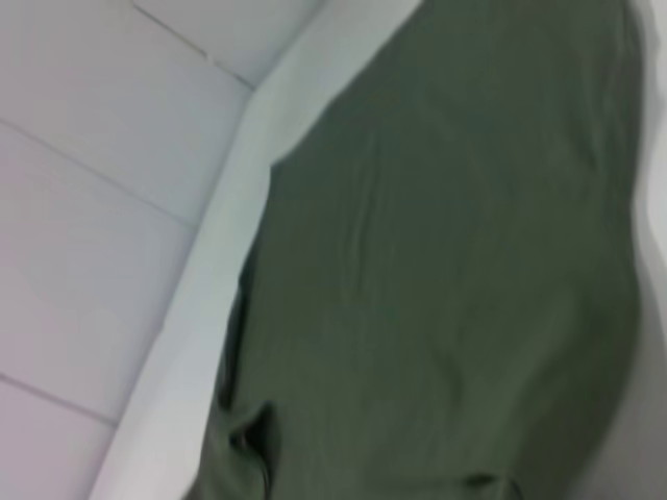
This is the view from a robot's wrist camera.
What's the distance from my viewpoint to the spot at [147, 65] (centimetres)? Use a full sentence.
From the viewpoint of this photo, the spot at [147, 65] is 127.7 cm away.
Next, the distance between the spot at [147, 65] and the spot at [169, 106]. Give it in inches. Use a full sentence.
In the real scene, the spot at [147, 65] and the spot at [169, 106] are separated by 3.7 in, point to point.
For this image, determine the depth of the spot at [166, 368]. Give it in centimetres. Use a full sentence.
The camera sees the spot at [166, 368] at a depth of 91.0 cm.
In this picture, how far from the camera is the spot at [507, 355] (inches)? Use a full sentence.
The z-distance from the camera to the spot at [507, 355] is 12.6 in.
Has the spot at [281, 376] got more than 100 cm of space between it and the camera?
no
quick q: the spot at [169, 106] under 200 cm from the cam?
yes
